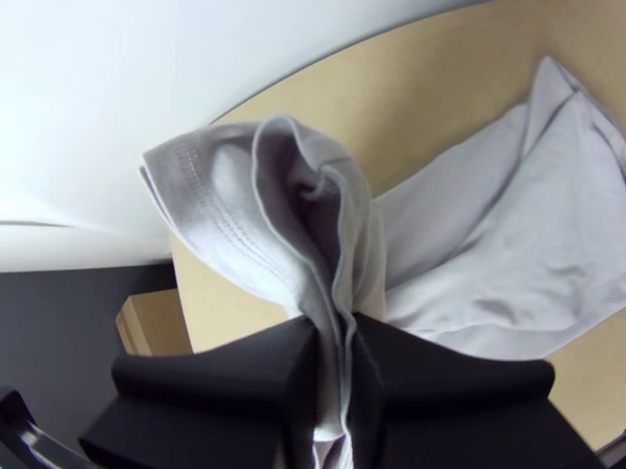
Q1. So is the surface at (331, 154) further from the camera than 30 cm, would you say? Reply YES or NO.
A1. NO.

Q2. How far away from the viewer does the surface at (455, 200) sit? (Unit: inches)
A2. About 9.2 in.

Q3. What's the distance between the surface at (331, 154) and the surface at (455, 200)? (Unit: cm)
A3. About 15.8 cm.

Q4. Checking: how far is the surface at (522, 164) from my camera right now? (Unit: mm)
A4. About 204 mm.

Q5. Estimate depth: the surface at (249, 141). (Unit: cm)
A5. About 11.5 cm.

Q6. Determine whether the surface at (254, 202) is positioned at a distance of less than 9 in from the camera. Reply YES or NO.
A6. YES.

